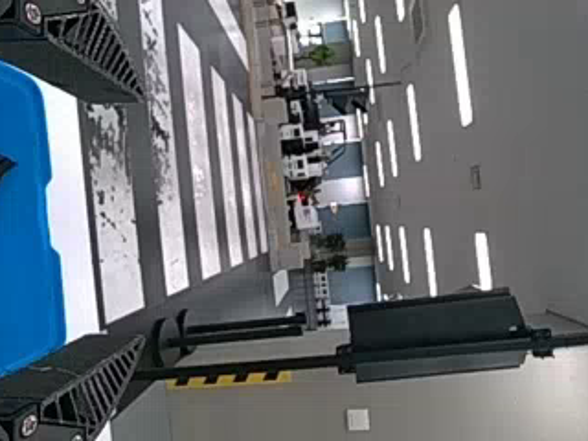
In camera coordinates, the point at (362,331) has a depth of 1.69 m.
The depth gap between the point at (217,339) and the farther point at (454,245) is 2.65 m.
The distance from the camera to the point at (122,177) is 2.25 m.
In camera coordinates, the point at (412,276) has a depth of 7.76 m.
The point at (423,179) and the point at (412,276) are 2.18 m apart.
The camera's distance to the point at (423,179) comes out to 6.50 m.
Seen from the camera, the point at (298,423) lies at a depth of 2.41 m.
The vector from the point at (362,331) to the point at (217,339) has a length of 1.14 m.
